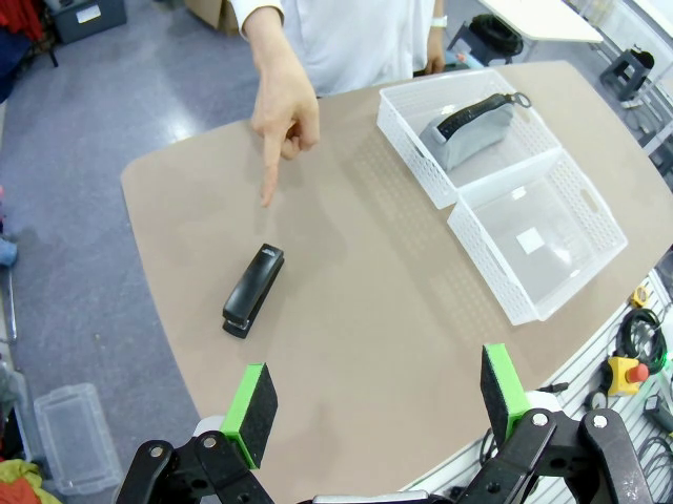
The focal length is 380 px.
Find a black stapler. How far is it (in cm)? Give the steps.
Location: (253, 291)
Endpoints: (229, 332), (273, 247)
Apparent size = √((273 − 229)² + (332 − 247)²) = 96 px
Physical size ≈ 11.9 cm
Distance = focal length × physical size / apparent size = 380 × 11.9 / 96 = 47.1 cm
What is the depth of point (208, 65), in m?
1.90
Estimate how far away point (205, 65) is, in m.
1.90
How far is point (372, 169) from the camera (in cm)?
59.7
